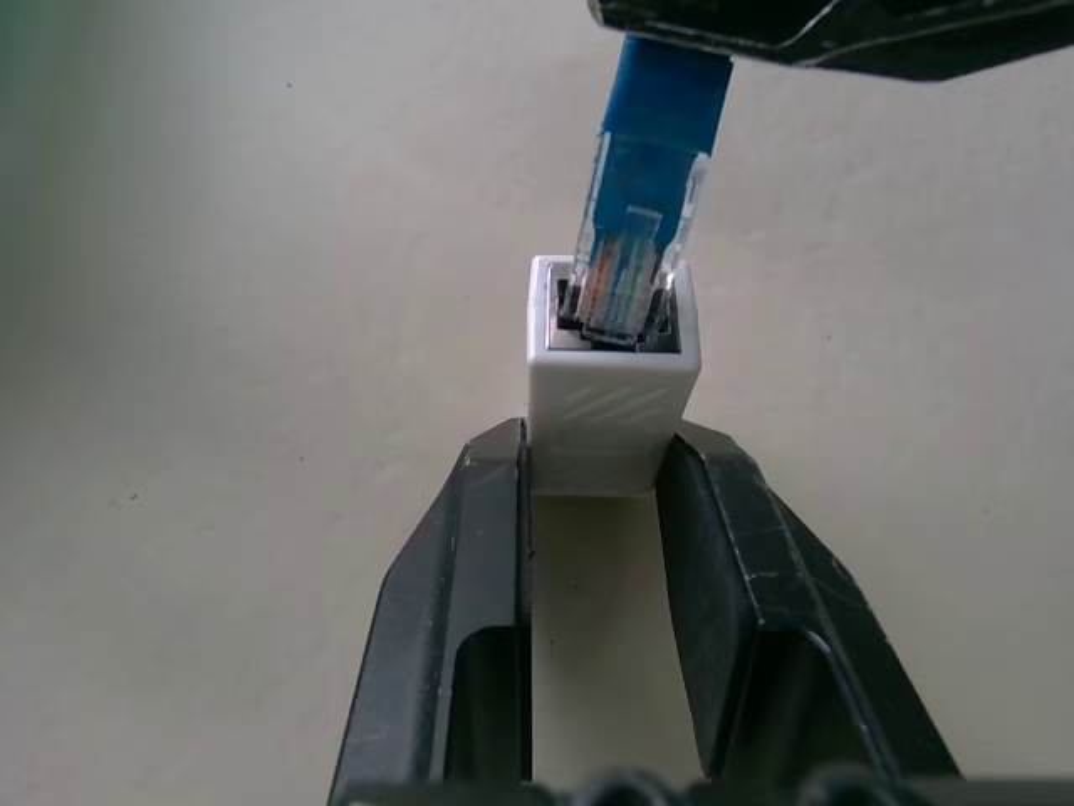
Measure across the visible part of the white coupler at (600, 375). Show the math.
True size ~ 2.0 cm
Opposite edges: (530, 375), (697, 377)
Size in pixels = sqrt((697 - 530)**2 + (377 - 375)**2) = 167 px
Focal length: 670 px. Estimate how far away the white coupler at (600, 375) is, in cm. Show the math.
Distance from the camera = focal length * true size / size in pixels = 670 * 2.0 / 167 = 8.0 cm
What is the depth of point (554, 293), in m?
0.080
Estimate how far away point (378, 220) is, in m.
0.126
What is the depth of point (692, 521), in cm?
7.8
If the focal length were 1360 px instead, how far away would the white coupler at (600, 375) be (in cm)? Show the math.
Distance from the camera = focal length * true size / size in pixels = 1360 * 2.0 / 167 = 16.3 cm
